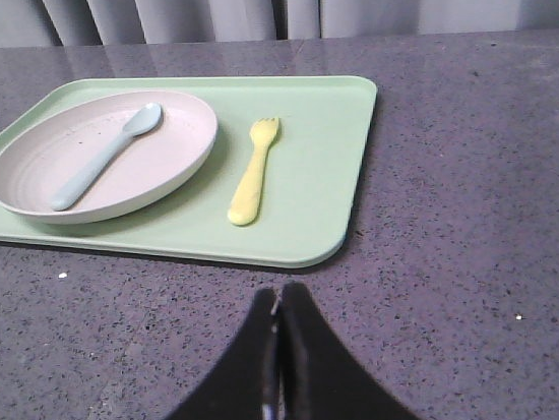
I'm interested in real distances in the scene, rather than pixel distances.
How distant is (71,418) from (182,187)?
0.196 m

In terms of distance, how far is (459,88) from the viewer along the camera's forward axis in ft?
1.593

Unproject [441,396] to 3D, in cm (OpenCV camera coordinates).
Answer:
(8.1, 9.2, 25.6)

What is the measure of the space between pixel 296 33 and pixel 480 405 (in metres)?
0.519

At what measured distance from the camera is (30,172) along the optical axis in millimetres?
450

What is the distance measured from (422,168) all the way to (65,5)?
601mm

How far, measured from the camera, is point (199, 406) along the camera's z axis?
70mm

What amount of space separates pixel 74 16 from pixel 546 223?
27.42 inches

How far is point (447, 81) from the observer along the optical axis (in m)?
0.500

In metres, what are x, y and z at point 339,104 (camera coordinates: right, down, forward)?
(0.060, -0.104, 0.489)

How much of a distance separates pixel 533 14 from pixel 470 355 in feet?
1.507

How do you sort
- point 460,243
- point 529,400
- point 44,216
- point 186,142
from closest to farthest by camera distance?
point 529,400, point 460,243, point 44,216, point 186,142

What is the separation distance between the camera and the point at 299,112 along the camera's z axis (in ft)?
1.603

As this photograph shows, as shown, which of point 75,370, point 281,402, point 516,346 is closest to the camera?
point 281,402

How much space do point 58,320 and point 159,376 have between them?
89mm

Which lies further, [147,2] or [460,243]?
[147,2]

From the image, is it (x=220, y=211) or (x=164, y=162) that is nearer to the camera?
(x=220, y=211)

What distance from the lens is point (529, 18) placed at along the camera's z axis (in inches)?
22.35

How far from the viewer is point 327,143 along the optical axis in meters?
0.439

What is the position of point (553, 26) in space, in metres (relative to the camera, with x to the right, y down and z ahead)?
(0.316, -0.211, 0.576)

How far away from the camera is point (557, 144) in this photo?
0.397 meters

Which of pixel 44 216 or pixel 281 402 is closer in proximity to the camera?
pixel 281 402

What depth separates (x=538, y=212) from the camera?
34.4 centimetres
